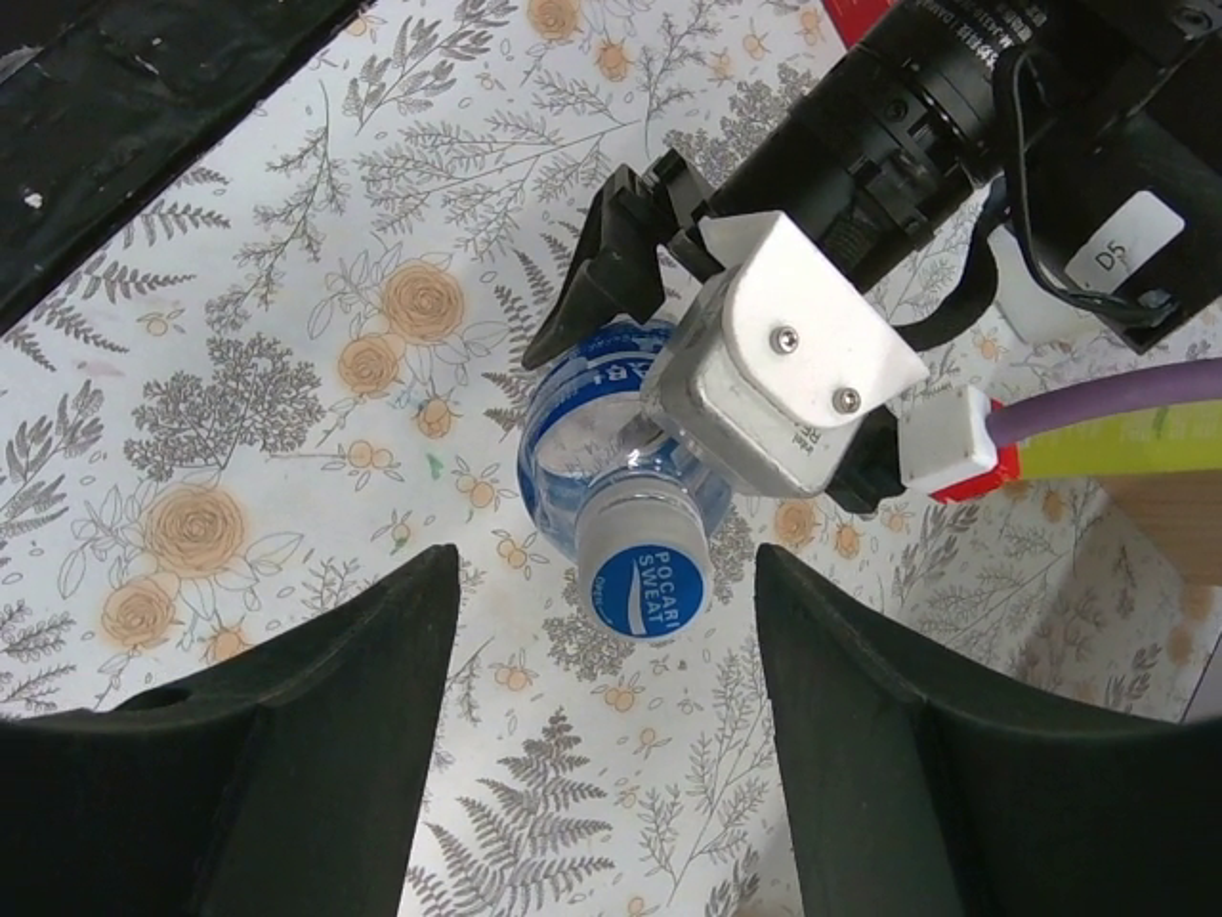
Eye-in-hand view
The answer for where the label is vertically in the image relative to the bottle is up.
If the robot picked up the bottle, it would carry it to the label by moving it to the right in the frame.
